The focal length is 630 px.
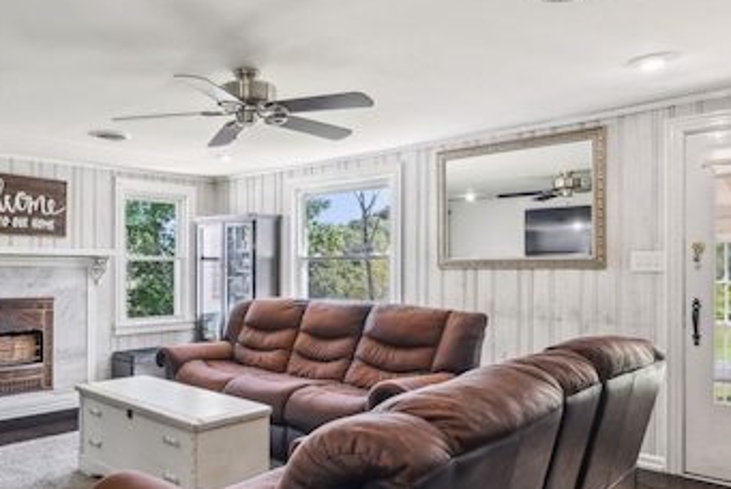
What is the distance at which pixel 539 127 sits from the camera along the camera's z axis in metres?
4.62

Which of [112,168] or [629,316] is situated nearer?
[629,316]

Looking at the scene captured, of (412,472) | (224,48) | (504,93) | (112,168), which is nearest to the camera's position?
(412,472)

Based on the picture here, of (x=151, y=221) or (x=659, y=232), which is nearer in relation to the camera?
(x=659, y=232)

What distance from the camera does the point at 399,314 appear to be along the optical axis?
4.29 meters

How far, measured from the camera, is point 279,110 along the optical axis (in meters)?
3.03

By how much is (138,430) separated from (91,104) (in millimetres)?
1952

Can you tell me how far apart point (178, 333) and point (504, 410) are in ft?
17.8

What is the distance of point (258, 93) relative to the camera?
3063 mm

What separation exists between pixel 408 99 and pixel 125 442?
2539 mm

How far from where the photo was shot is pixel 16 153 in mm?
4894

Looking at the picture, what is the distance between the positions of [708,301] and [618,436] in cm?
196

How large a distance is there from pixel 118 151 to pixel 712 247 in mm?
4199

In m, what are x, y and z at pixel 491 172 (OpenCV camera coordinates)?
(0.86, -0.51, 4.81)

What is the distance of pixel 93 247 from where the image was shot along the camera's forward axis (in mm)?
5578

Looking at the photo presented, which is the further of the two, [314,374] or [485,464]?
[314,374]

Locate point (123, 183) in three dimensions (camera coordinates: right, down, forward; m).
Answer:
(-2.40, -0.61, 5.87)

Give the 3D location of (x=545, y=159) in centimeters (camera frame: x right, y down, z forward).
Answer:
(117, -57, 462)

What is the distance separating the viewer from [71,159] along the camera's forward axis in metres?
5.29

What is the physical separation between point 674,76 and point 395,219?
2212 millimetres

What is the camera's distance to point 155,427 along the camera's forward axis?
3.00 m

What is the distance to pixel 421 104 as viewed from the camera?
3.96 metres

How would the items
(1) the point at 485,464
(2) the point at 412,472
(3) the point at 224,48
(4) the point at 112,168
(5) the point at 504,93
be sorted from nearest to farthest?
1. (2) the point at 412,472
2. (1) the point at 485,464
3. (3) the point at 224,48
4. (5) the point at 504,93
5. (4) the point at 112,168
